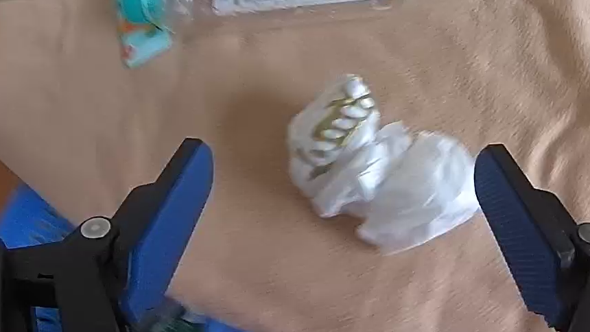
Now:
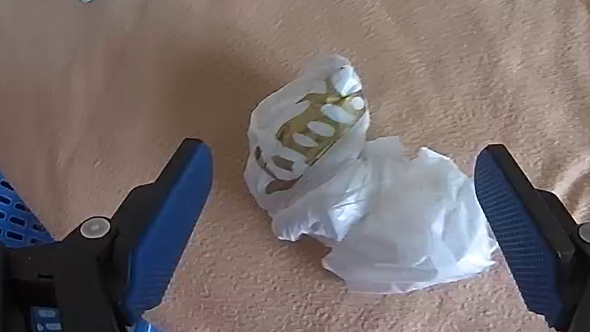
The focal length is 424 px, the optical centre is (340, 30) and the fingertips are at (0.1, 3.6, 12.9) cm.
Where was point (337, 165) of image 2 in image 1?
[359, 148]
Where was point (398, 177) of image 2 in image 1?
[404, 149]
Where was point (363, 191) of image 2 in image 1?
[380, 161]
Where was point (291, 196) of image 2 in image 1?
[328, 177]
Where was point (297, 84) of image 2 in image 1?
[320, 99]
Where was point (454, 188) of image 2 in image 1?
[446, 149]
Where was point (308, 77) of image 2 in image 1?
[328, 93]
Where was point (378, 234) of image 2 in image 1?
[396, 188]
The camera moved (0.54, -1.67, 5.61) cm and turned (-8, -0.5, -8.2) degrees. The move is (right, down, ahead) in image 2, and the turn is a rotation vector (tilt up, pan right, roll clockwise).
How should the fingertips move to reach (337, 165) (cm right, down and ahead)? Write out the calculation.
Same point in image 1: (359, 148)
Lens distortion: small
With the camera's turn undone = (359, 148) rotated by (8, 0.5, 8.2) degrees = (350, 88)
Disparity in y = 88 − 165 = -77 px
Pixels from centre = 88 − 30 = 58 px
Depth = (focal length × move down − pixels from centre × move ahead) ÷ disparity = (424 × (-1.67) − 58 × 5.61) ÷ (-77) = (-708.08 − 325.38) ÷ (-77) = -1033.46 ÷ (-77) = 13.4 cm
Right of the camera = (x − centre x) × depth ÷ focal length = (337 − 340) × 13.4 ÷ 424 = -0.1 cm
Down from the camera = (y − centre y) × depth ÷ focal length = (165 − 30) × 13.4 ÷ 424 = 4.3 cm
Offset = (right, down, depth) − fingertips = (-0.1, 4.3, 13.4) − (0.1, 3.6, 12.9) = (-0.2, 0.7, 0.5) cm
Would the fingertips close on that exact spot? yes
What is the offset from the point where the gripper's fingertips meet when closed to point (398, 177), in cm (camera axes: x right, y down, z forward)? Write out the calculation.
Same point in image 1: (404, 149)
Lens distortion: small
With the camera's turn undone = (404, 149) rotated by (8, 0.5, 8.2) degrees = (393, 95)
Disparity in y = 95 − 177 = -82 px
Pixels from centre = 95 − 30 = 65 px
Depth = (focal length × move down − pixels from centre × move ahead) ÷ disparity = (424 × (-1.67) − 65 × 5.61) ÷ (-82) = (-708.08 − 364.65) ÷ (-82) = -1072.73 ÷ (-82) = 13.1 cm
Right of the camera ≈ 1.9 cm
Down from the camera ≈ 4.7 cm
Offset = (right, down, depth) − fingertips = (1.9, 4.7, 13.1) − (0.1, 3.6, 12.9) = (1.8, 1.1, 0.2) cm
Would the fingertips close on that exact spot? maybe
